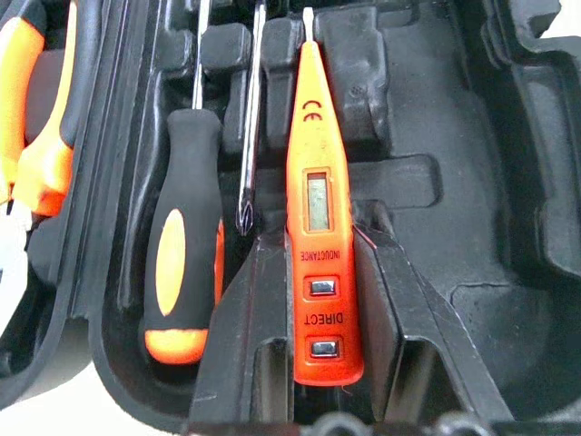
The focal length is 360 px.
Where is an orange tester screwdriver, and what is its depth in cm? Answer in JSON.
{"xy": [320, 208], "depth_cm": 8.9}
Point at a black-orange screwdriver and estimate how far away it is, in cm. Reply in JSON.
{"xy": [182, 273], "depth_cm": 10.3}
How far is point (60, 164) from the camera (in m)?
0.122
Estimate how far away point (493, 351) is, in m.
0.100
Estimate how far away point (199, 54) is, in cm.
13.2
